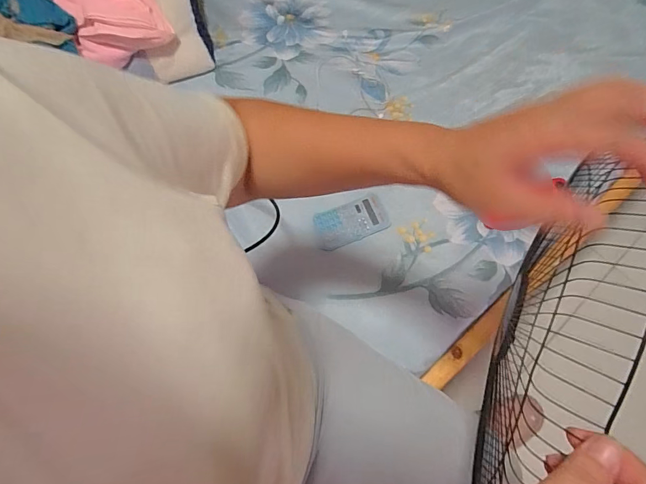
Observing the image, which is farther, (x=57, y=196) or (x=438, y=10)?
(x=438, y=10)

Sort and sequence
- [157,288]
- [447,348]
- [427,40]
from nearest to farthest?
[157,288] → [447,348] → [427,40]

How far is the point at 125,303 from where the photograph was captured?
0.209 meters

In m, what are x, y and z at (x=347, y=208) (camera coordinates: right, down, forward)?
(0.044, -0.060, 0.678)

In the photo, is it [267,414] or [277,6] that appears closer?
[267,414]

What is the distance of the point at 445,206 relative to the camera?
66.7 cm

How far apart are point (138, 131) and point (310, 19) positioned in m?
0.730

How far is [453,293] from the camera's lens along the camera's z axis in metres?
0.623

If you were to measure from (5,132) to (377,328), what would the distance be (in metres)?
0.524

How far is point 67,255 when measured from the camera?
0.188 metres

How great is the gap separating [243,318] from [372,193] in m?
0.465

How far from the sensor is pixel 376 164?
0.282m

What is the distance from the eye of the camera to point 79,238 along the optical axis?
19.0 centimetres

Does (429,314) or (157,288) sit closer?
(157,288)

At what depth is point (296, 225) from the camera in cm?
67.4

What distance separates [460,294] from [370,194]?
22.5cm

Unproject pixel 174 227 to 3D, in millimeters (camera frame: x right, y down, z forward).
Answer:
(-81, -8, 223)

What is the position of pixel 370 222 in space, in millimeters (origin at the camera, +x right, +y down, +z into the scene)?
(84, -34, 671)

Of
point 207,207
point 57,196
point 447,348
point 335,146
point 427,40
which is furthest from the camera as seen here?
point 427,40

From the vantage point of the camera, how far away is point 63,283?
0.189 metres

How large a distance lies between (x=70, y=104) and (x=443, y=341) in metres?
0.558

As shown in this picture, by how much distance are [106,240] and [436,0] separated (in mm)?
882

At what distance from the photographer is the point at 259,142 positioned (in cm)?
33.0
